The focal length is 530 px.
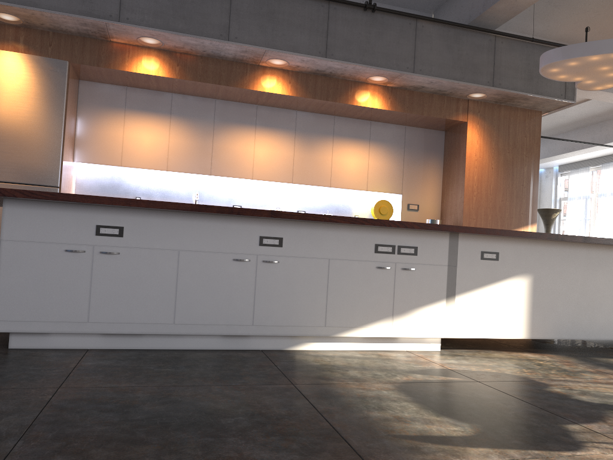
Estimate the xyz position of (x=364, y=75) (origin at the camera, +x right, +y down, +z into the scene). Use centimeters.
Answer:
(40, -185, 591)

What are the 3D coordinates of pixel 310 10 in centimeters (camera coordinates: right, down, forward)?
(-19, -237, 545)

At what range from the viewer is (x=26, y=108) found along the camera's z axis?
16.6 feet

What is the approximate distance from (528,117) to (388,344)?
13.9ft

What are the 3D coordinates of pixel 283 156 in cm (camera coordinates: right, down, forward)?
(-55, -103, 641)

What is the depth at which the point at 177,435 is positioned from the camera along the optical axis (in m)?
1.90

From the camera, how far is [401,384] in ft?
9.46

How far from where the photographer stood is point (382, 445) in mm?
1915

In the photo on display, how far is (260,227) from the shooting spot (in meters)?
3.64

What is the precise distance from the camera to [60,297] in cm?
327

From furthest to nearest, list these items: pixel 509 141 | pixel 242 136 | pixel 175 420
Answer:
1. pixel 509 141
2. pixel 242 136
3. pixel 175 420

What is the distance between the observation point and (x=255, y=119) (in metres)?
6.31

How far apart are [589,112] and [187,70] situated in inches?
344

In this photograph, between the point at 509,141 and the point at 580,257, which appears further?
the point at 509,141

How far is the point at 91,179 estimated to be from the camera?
5990 mm

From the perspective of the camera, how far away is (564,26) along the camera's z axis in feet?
23.5

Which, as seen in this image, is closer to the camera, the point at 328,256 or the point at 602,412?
the point at 602,412

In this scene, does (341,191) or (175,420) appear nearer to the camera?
(175,420)

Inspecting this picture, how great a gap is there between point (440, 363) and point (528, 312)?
1145 millimetres

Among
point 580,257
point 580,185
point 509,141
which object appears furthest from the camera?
point 580,185

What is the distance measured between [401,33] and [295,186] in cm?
218

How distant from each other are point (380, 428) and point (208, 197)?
4746 millimetres

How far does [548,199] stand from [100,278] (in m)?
16.3
